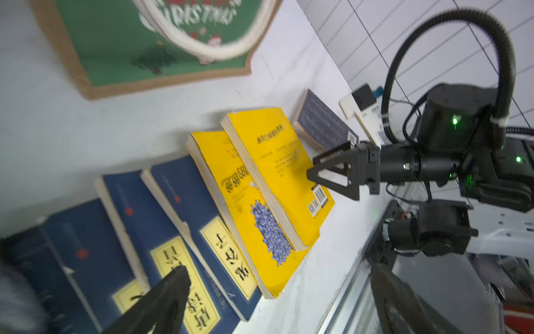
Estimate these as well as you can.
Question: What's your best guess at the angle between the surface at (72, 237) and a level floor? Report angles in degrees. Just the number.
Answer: 2

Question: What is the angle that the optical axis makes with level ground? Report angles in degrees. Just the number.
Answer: 55

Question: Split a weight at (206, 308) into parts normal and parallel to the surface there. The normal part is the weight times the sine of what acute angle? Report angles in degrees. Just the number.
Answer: 79

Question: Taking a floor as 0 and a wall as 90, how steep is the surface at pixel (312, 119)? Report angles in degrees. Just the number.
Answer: 3

